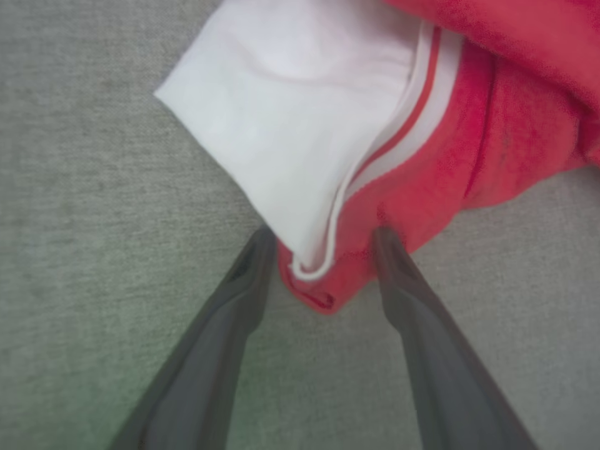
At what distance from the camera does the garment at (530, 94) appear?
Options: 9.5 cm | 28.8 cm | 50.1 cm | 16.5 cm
9.5 cm
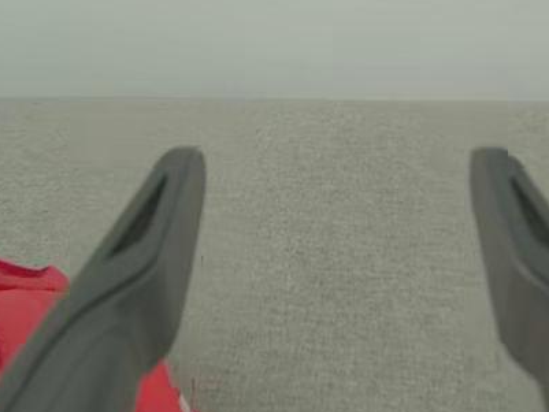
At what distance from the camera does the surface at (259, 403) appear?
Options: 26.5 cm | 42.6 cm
26.5 cm
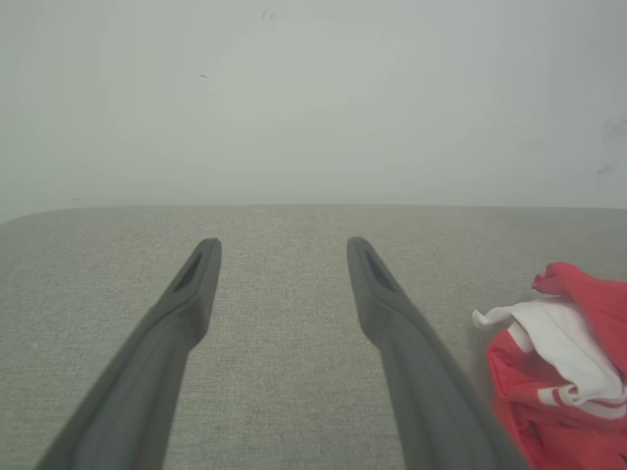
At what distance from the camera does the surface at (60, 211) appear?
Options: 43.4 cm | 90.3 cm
43.4 cm
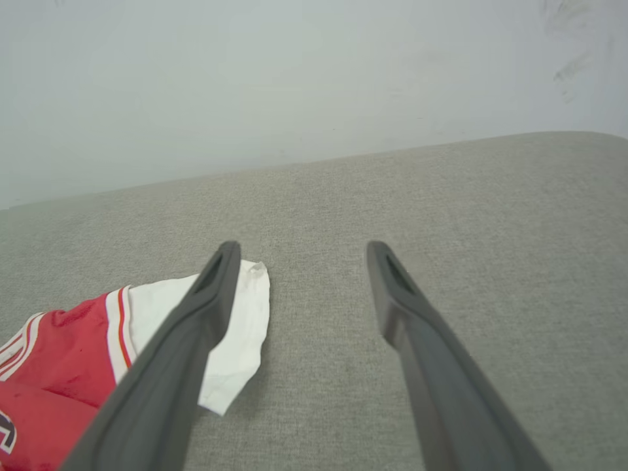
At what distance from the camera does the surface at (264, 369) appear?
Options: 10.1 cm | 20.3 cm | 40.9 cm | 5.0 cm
20.3 cm
